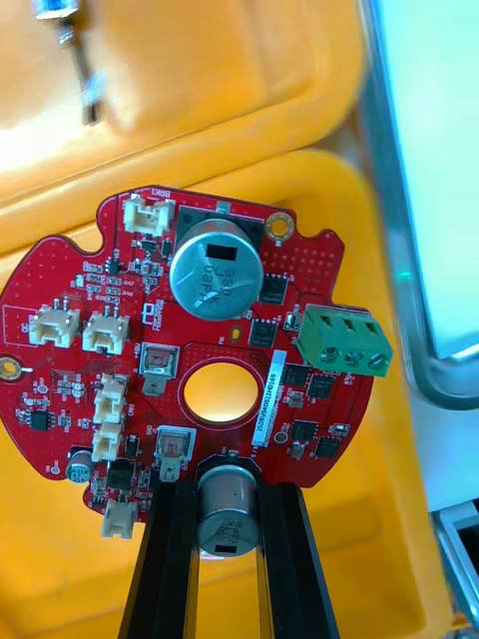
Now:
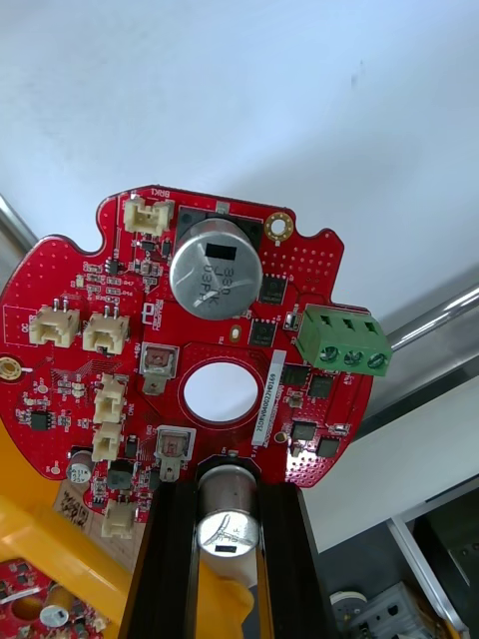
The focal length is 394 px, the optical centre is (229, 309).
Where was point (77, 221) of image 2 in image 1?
[423, 135]
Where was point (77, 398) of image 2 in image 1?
moved
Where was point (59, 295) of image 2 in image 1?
moved
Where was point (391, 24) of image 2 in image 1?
out of view
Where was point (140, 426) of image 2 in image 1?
moved
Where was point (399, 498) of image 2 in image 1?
out of view
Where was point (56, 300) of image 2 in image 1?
moved
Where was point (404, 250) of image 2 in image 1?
out of view
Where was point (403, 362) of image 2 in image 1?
out of view
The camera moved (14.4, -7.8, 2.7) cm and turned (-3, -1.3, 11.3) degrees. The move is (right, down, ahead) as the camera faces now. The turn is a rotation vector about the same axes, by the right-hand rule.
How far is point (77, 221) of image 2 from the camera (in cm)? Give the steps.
Same point in image 1: (423, 135)
Lens distortion: small
Without the rotation = (423, 135) rotated by (3, 1.3, -11.3) degrees = (398, 70)
Disparity in x = 398 − 77 = 321 px
Pixels from centre = 398 − 229 = 169 px
Depth = (focal length × move right − pixels from centre × move ahead) / disparity = (394 × 14.4 − 169 × 2.7) / 321 = (5673.6 − 456.3) / 321 = 5217.3 / 321 = 16.3 cm
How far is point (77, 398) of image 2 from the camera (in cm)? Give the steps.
Same point in image 1: it moved, so can't triangulate
Depth ≈ 10.1 cm
